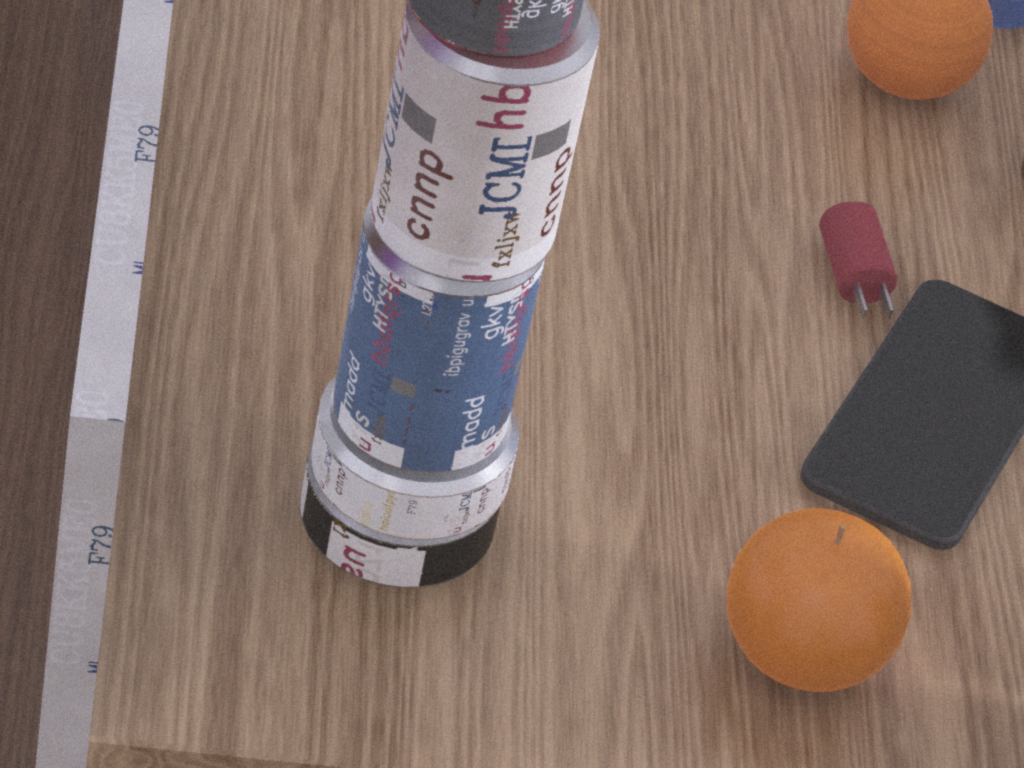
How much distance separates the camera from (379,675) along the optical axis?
58.56 inches

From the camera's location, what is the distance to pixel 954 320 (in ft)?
5.528

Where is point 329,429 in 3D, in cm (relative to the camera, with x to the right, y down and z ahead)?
(-7.6, 1.9, 148.7)

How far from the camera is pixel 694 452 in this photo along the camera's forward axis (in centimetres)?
160.8

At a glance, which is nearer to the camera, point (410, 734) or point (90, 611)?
point (90, 611)

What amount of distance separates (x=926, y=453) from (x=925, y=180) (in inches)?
7.81

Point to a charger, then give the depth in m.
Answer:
(858,254), 1.682 m

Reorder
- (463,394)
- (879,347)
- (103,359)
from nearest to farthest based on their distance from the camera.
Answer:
(103,359) < (463,394) < (879,347)

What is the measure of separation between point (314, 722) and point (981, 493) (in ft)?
1.104

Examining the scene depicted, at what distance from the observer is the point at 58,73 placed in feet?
9.404

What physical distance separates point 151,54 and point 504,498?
0.264 meters

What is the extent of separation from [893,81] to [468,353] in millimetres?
435

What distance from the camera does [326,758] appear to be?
1452 mm

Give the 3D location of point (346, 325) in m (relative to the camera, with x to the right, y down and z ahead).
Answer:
(-0.067, -0.024, 1.458)

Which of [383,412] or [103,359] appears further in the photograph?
[383,412]

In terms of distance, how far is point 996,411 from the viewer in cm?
164.5

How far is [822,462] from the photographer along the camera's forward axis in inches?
63.17

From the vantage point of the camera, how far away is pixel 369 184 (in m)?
1.700

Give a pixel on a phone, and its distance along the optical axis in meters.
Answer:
(928, 418), 1.635 meters
